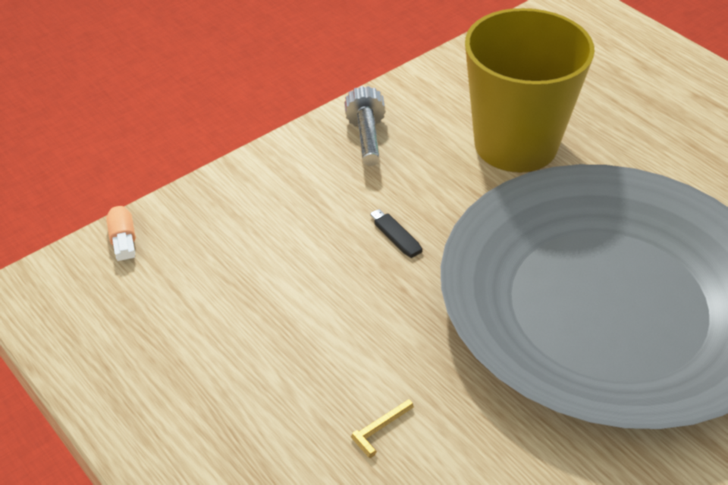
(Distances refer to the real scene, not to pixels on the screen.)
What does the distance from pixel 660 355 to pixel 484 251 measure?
12.0cm

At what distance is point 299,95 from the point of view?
196.6cm

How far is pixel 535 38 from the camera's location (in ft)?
2.27

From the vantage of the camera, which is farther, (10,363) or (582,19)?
(582,19)

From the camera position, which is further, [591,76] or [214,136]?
[214,136]

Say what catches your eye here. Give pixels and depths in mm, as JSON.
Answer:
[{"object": "hex key", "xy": [378, 426], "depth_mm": 549}, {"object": "plug", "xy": [396, 233], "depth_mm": 648}]

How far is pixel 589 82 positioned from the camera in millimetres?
763

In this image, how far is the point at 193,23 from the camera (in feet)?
7.01

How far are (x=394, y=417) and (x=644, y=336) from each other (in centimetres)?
15.6

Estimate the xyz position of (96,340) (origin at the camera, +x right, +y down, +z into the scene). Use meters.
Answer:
(-0.156, 0.057, 0.596)

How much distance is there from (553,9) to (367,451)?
44.6cm

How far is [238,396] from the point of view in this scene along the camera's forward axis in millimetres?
568

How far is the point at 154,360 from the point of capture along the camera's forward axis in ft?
1.92

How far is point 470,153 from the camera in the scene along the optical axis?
0.71 meters

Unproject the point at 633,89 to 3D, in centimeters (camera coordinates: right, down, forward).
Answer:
(20.0, -11.4, 75.8)

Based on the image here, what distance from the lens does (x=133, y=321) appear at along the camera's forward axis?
60.6 cm

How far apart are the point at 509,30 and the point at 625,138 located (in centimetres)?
11.5

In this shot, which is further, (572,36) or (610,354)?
(572,36)
